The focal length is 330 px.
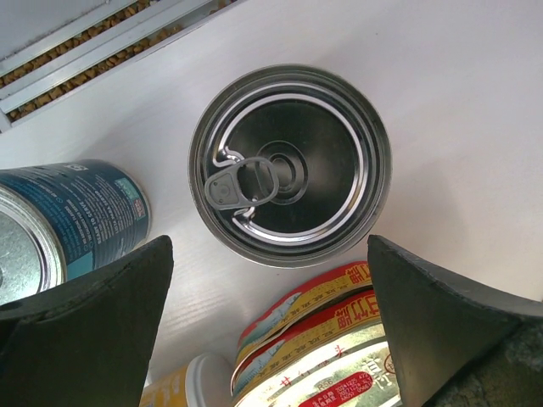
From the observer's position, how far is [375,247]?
13.8cm

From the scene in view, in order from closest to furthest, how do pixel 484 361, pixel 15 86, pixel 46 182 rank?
pixel 484 361, pixel 46 182, pixel 15 86

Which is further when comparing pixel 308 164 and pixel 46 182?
pixel 46 182

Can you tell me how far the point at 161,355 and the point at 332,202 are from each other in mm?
223

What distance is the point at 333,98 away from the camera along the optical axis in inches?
5.36

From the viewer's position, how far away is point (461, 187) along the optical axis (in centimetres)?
25.2

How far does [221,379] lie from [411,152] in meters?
0.225

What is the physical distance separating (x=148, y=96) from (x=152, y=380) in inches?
9.32

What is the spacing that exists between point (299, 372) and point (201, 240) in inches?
4.79

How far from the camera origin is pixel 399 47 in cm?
23.4

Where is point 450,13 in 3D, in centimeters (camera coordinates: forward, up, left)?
(22.9, 13.4, -12.4)

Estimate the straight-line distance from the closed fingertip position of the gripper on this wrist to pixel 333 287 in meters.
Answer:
0.106

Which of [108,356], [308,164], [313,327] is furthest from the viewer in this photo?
[313,327]

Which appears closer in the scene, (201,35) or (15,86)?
(201,35)

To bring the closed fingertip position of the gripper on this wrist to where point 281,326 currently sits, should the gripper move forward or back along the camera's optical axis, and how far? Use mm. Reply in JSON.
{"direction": "forward", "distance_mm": 80}

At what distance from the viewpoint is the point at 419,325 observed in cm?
9.7

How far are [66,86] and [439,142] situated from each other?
11.51 inches

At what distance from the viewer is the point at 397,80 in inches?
9.36

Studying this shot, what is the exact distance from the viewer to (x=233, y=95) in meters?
0.137

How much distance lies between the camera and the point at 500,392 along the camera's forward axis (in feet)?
0.220

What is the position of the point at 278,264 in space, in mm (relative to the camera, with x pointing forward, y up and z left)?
(148, -27, -2)

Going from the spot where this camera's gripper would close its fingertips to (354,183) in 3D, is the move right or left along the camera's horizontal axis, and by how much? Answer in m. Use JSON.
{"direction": "right", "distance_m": 0.037}

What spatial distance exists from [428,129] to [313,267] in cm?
13.6

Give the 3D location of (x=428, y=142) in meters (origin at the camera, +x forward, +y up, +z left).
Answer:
(0.246, 0.047, -0.116)

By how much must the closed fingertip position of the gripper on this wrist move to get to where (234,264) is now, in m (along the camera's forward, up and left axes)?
(0.115, -0.029, 0.029)

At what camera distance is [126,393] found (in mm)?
103

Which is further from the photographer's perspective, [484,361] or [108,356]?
[108,356]
